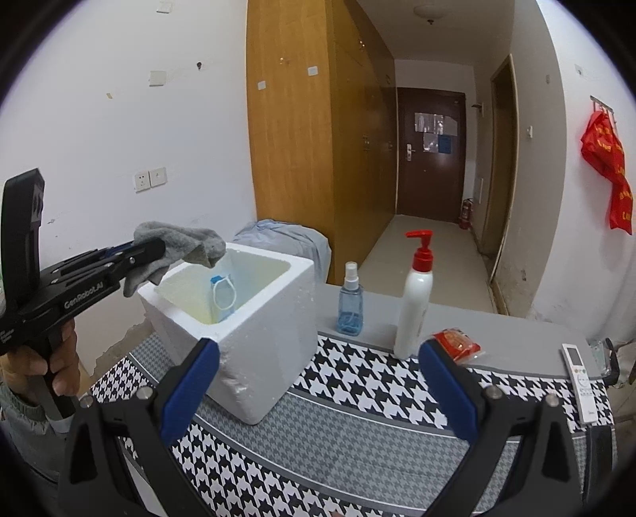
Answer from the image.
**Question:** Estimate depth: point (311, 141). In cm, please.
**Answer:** Approximately 126.1 cm

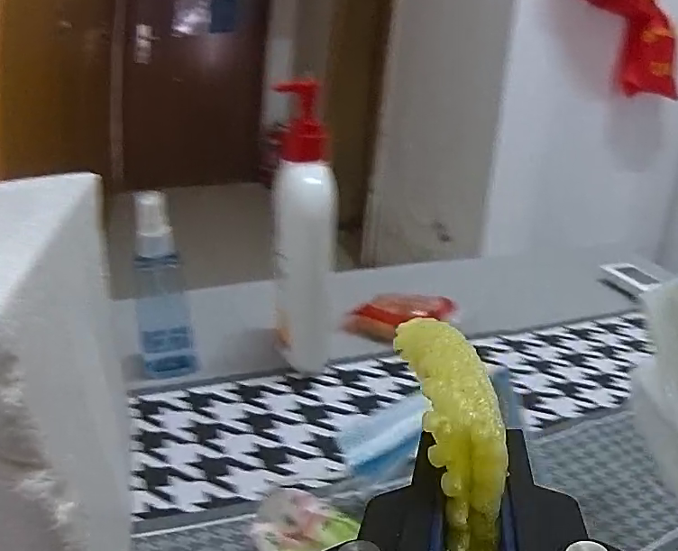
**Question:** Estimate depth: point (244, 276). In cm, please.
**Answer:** Approximately 242.4 cm

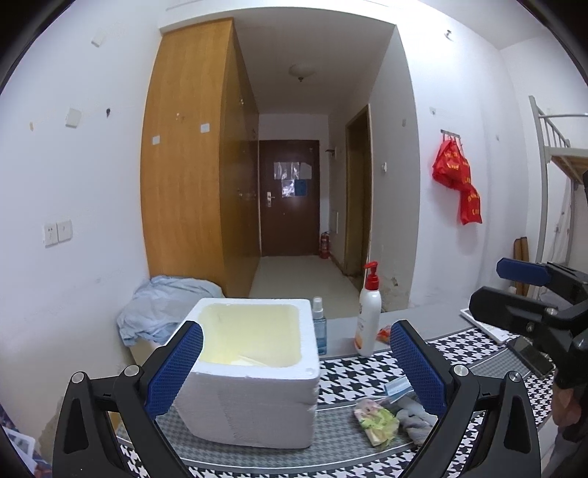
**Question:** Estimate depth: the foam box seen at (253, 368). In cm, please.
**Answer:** Approximately 20.0 cm

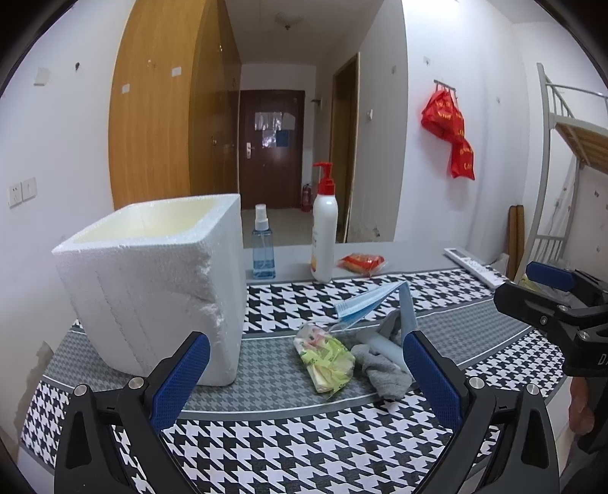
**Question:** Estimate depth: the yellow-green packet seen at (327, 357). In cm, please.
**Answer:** Approximately 22.4 cm

